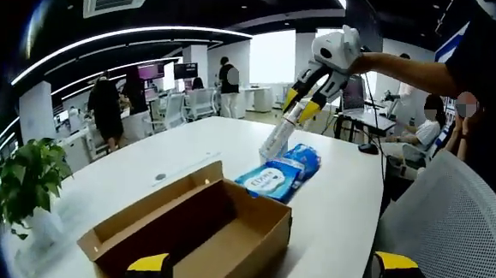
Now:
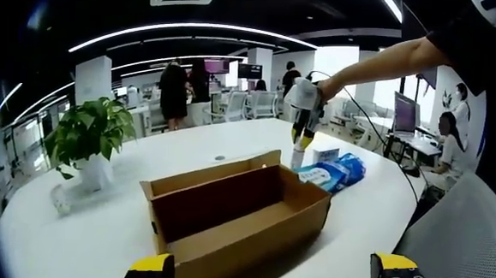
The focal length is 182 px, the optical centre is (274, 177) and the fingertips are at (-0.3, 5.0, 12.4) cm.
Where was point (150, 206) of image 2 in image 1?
[95, 267]
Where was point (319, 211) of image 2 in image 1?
[282, 230]
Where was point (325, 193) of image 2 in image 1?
[285, 208]
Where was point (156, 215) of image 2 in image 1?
[105, 275]
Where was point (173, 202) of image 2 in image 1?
[121, 250]
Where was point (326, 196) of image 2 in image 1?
[286, 212]
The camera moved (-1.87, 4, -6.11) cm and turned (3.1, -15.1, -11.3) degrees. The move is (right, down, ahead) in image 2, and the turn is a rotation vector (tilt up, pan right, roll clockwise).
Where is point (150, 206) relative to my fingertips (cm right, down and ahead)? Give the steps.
Match in image 1: (95, 267)
Lens distortion: too large to triangulate
Depth by eye ~ 24.8 cm
Right of the camera ~ -20.6 cm
Down from the camera ~ 4.8 cm
From the fingertips = (right, down, depth) - fingertips = (-20.6, 4.8, 24.8) - (-0.3, 5.0, 12.4) = (-20.3, -0.2, 12.4) cm
Between the fingers? no
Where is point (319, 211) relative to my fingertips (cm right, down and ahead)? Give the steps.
Match in image 1: (282, 230)
Lens distortion: small
Without the rotation = (282, 230) rotated by (-3.1, 15.1, 11.3) degrees = (320, 249)
Parallax in y = 249 - 211 = 38 px
Pixels from centre = 249 - 177 = 72 px
Depth = (focal length * move down - pixels from centre * move ahead) / parallax = (182 * 4 - 72 * (-6.11)) / 38 = (728 - (-439.92)) / 38 = 1167.92 / 38 = 30.7 cm
Right of the camera ~ 7.9 cm
Down from the camera ~ 6.0 cm
From the fingertips = (right, down, depth) - fingertips = (7.9, 6.0, 30.7) - (-0.3, 5.0, 12.4) = (8.2, 1.0, 18.3) cm
Between the fingers? no
